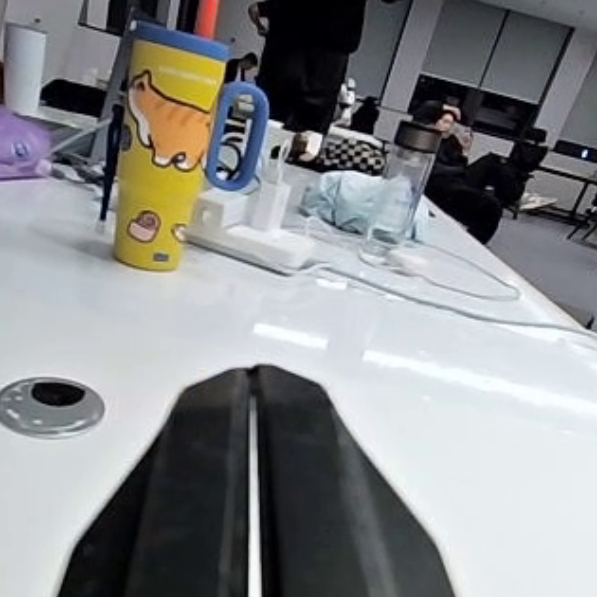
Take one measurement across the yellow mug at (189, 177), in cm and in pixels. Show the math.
Real size ≈ 19.4 cm
Edge pixels: (180, 260), (204, 40)
Apparent size = sqrt((204 - 180)^2 + (260 - 40)^2) = 221 px
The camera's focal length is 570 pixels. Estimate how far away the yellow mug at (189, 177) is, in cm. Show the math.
Depth = focal length * real size / apparent size = 570 * 19.4 / 221 = 50.0 cm
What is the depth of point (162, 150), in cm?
50.0
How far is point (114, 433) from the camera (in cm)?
30.4
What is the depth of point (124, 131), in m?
0.512
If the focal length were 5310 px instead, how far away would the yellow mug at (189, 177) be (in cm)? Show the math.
Depth = focal length * real size / apparent size = 5310 * 19.4 / 221 = 466.1 cm
